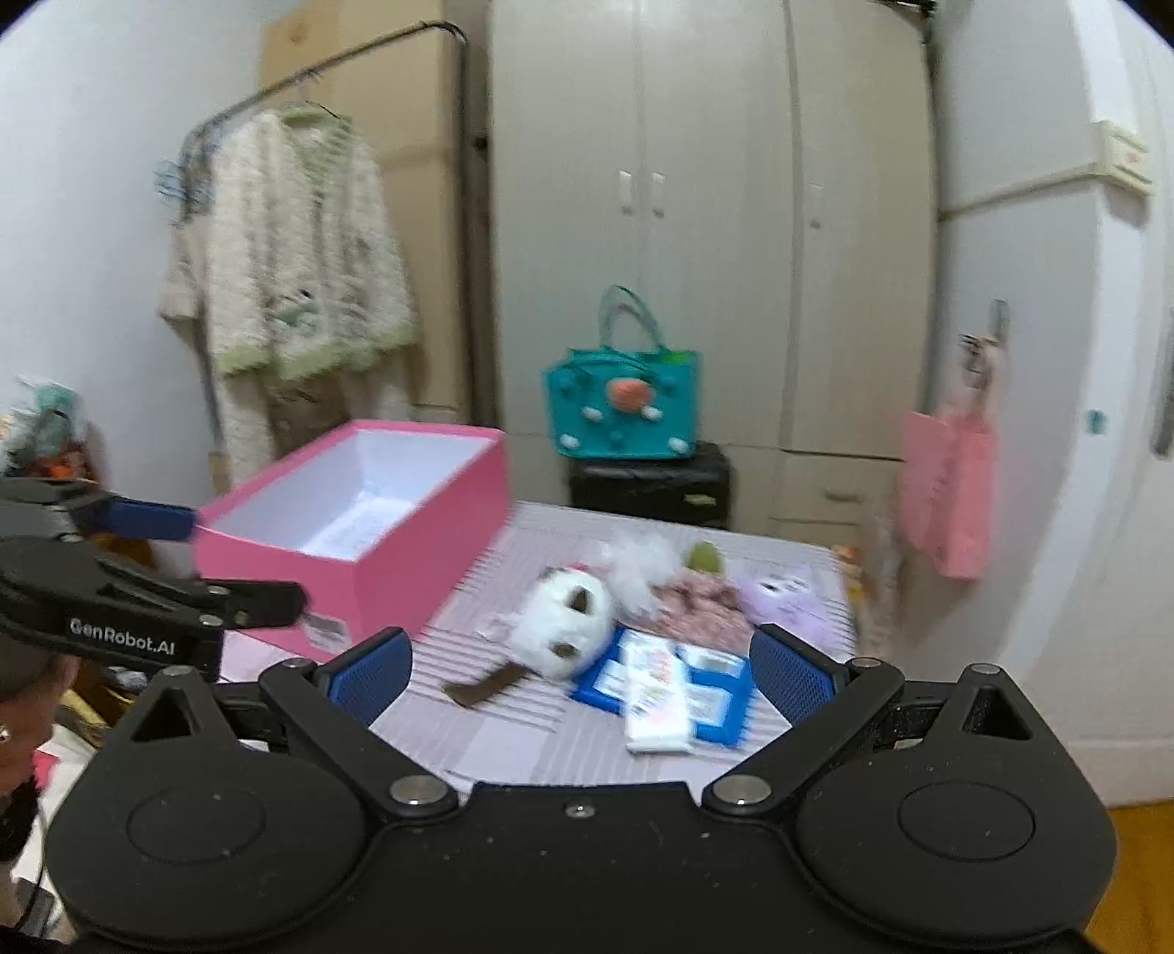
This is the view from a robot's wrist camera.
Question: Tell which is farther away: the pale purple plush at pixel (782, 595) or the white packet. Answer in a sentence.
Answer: That's the pale purple plush.

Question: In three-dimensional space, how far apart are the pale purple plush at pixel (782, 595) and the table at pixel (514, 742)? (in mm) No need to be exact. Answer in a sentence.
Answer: The distance is about 241 mm.

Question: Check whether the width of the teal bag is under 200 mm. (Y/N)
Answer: N.

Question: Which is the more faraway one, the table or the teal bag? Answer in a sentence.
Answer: The farther one is the teal bag.

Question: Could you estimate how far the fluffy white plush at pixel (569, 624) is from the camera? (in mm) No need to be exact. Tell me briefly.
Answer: 376 mm, roughly.

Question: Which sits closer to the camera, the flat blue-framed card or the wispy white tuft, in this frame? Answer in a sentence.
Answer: The flat blue-framed card sits closer.

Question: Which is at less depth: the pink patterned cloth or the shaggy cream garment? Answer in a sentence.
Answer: The pink patterned cloth is closest.

